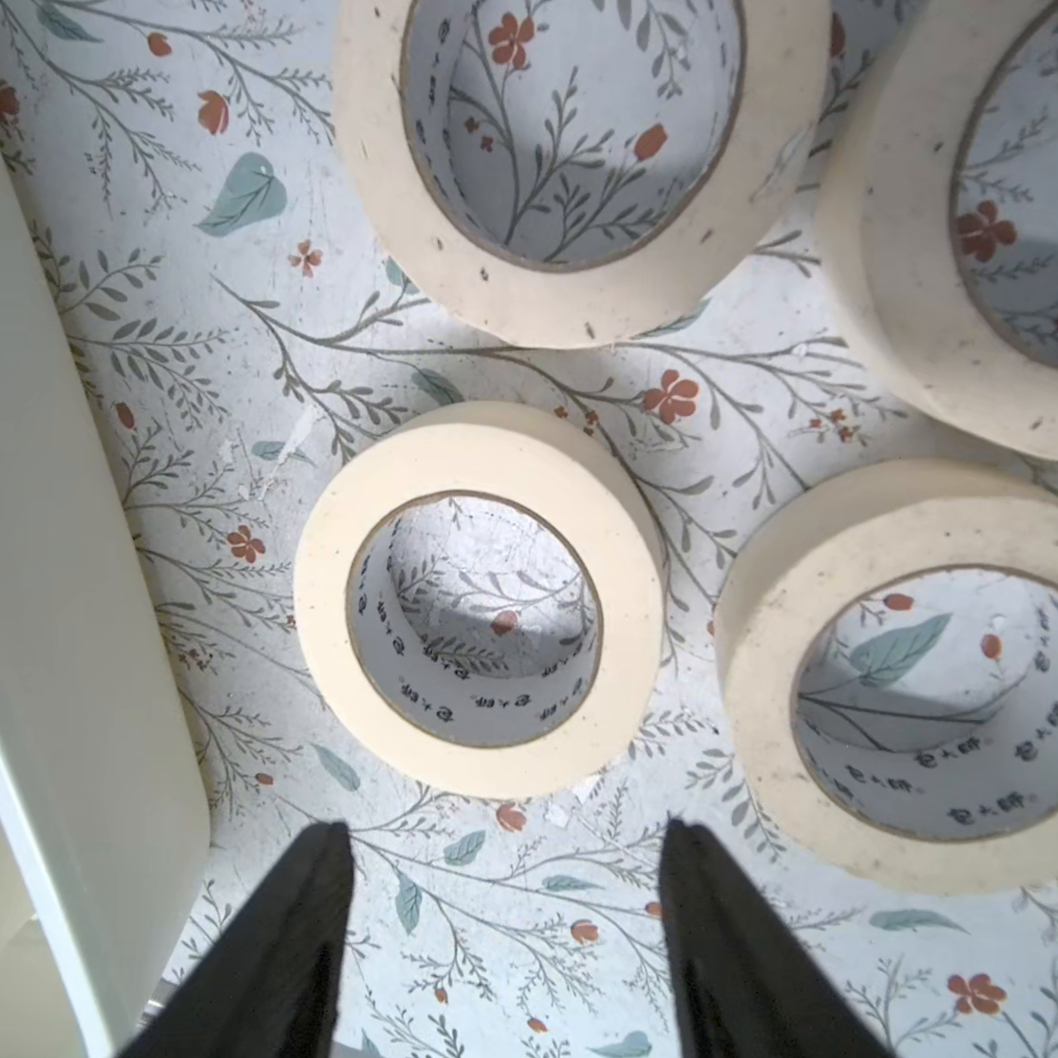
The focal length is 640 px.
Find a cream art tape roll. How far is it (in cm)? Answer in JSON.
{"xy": [960, 653], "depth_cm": 20.6}
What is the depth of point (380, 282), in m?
0.206
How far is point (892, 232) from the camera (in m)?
0.146
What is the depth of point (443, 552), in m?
0.229
